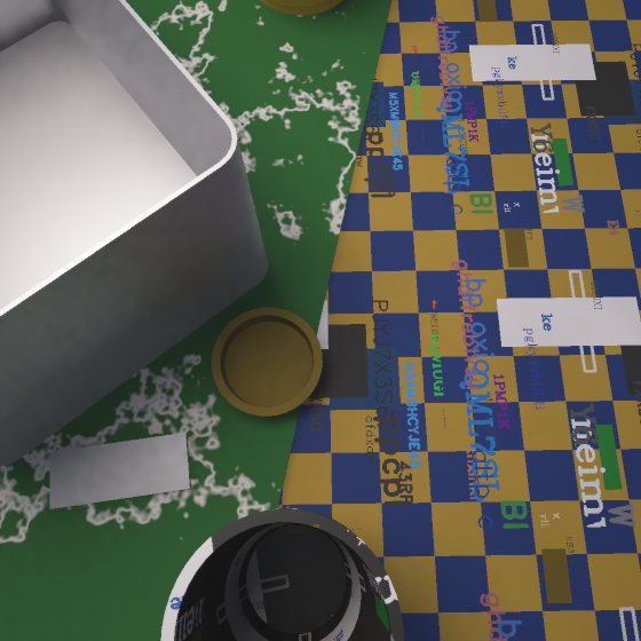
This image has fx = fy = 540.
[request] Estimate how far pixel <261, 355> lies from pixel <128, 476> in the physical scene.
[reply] Roughly 9.8 cm.
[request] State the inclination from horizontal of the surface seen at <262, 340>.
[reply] Roughly 0°.
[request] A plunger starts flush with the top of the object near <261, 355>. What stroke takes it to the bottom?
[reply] Roughly 0.9 cm.
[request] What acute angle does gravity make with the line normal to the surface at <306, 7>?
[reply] Roughly 82°.
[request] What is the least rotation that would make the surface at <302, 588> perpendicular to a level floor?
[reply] Roughly 90°.
